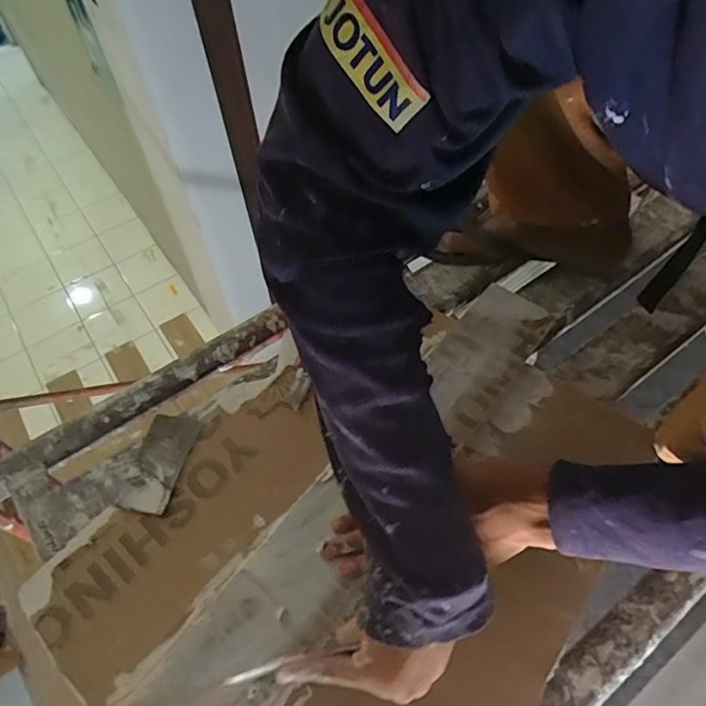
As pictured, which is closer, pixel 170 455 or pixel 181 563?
pixel 181 563

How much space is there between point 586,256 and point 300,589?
0.501 meters

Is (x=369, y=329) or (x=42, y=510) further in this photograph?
(x=42, y=510)

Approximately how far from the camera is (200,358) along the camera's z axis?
0.615m

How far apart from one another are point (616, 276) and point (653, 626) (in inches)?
15.49

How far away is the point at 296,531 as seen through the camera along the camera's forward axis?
47.5cm

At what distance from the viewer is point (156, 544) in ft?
1.591

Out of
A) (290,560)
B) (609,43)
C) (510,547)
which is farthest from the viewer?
(290,560)

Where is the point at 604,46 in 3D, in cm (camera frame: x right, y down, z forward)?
(12.1, -14.7, 25.3)

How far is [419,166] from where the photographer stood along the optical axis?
282 mm

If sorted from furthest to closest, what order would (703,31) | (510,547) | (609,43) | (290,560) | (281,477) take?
(281,477), (290,560), (510,547), (609,43), (703,31)

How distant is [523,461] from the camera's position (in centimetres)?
52.1

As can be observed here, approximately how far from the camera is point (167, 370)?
23.82 inches

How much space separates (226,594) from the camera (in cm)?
45.1

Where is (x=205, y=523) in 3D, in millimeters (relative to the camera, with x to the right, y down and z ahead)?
(-138, 159, 492)

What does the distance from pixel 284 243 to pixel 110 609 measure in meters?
0.369

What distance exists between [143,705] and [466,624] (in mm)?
270

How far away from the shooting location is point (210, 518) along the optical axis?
1.619 feet

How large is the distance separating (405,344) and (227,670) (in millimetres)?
308

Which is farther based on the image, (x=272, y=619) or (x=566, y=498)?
(x=272, y=619)

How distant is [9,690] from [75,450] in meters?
1.793

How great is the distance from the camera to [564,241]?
0.650m

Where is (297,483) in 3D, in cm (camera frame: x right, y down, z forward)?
(-5.4, 12.6, 50.8)
